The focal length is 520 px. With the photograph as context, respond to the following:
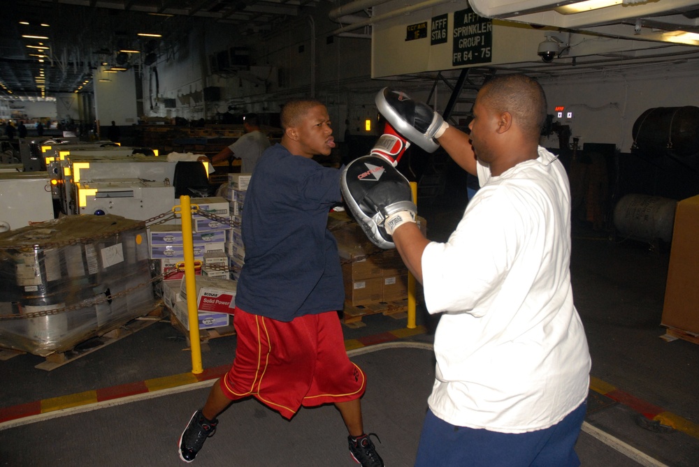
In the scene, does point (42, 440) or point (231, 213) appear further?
point (231, 213)

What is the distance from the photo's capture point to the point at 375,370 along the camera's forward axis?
14.4ft

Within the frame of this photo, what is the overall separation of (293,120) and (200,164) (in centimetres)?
490

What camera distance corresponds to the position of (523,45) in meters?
6.76

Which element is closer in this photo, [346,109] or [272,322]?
[272,322]

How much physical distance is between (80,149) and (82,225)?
6.11 meters

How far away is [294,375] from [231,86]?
2231cm

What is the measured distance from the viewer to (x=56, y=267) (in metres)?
4.23

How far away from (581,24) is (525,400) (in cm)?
276

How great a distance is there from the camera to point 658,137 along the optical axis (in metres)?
8.22

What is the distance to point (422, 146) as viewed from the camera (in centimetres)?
229

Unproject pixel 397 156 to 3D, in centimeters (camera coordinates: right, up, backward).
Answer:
(19, 31, -211)

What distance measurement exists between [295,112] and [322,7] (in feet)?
46.5

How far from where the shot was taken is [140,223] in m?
5.05

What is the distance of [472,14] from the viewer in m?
7.43

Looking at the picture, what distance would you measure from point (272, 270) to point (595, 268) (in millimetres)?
6653

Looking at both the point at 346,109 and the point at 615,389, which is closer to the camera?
the point at 615,389

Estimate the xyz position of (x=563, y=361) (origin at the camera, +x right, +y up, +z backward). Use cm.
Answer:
(68, -41, -166)

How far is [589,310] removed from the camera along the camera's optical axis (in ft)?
19.7

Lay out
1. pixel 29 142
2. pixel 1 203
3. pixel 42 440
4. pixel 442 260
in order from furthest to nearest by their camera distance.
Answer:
pixel 29 142 > pixel 1 203 > pixel 42 440 > pixel 442 260

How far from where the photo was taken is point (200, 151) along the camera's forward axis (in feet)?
37.3

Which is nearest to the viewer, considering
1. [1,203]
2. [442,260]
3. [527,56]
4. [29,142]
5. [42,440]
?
[442,260]

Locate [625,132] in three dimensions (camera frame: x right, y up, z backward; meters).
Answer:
(5.24, 1.92, -9.88)
